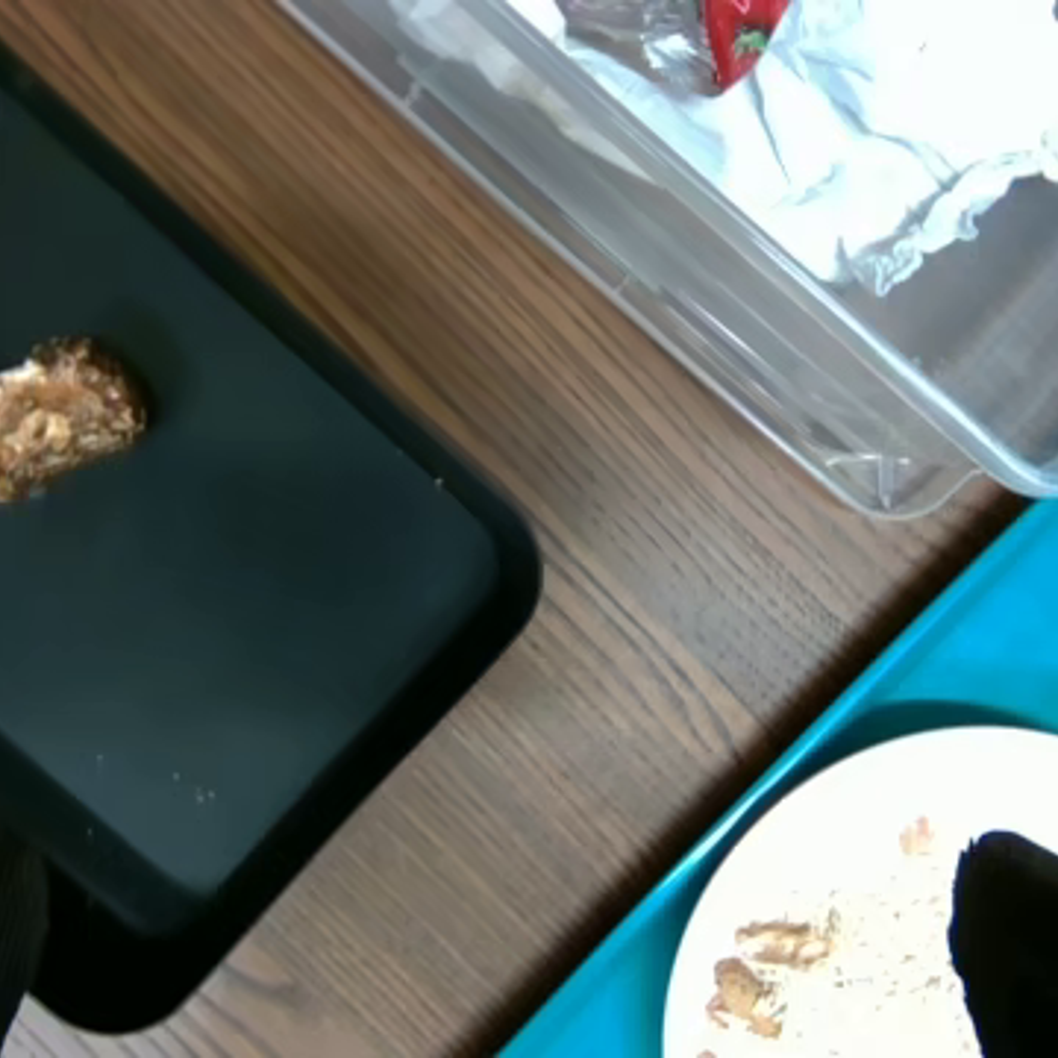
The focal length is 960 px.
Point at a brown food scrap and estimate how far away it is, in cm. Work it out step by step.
Position in the image: (7, 430)
Edges: (5, 370), (48, 479)
Size in pixels = sqrt((48 - 5)**2 + (479 - 370)**2) = 117 px
True size ~ 3.3 cm
Depth = focal length * true size / size in pixels = 960 * 3.3 / 117 = 27.1 cm
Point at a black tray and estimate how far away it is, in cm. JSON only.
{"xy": [136, 665], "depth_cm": 29.6}
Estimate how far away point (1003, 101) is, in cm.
28.3
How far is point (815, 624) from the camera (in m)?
0.305
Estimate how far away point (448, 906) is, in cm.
30.4
